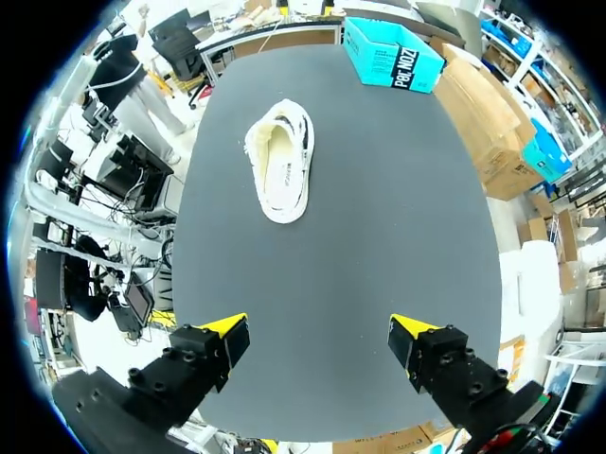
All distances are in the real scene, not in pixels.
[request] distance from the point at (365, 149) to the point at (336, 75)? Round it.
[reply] About 30 cm
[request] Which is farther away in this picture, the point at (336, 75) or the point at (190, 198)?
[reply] The point at (336, 75)
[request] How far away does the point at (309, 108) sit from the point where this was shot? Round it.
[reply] About 39 cm
